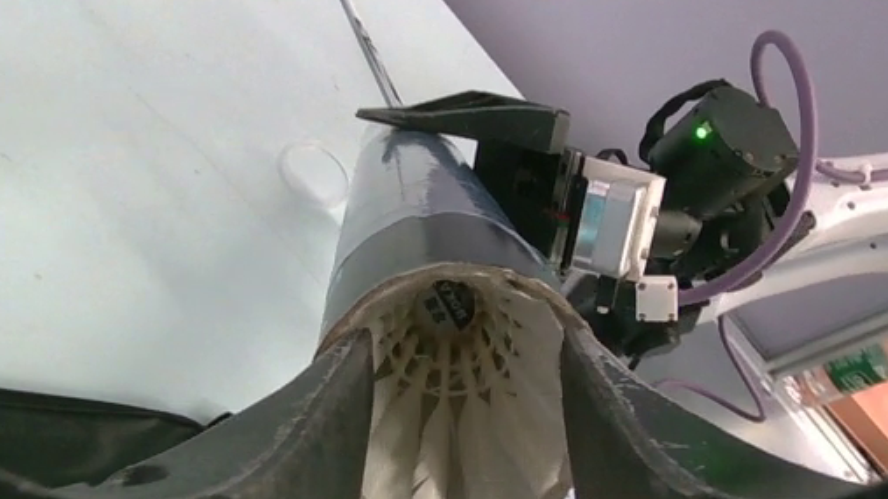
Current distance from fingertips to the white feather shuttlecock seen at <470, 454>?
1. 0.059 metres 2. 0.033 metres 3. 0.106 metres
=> 2.
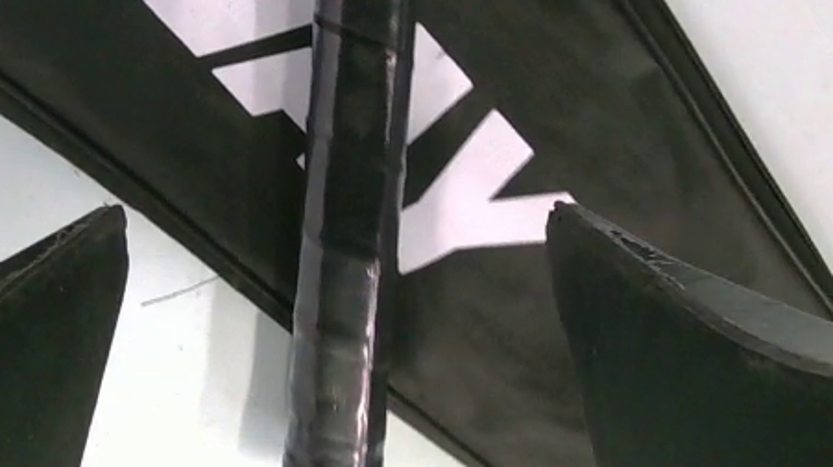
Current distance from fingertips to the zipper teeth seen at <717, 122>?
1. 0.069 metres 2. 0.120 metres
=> 2.
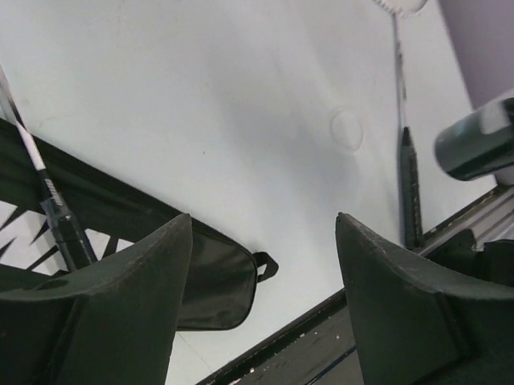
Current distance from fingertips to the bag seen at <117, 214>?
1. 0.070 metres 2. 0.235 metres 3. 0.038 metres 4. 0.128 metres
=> 2.
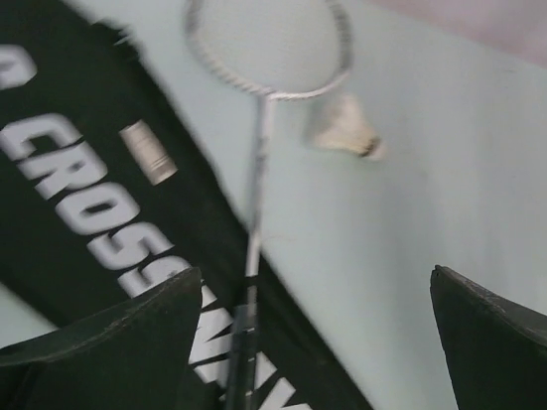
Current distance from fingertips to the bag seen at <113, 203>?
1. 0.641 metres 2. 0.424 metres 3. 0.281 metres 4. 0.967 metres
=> 3.
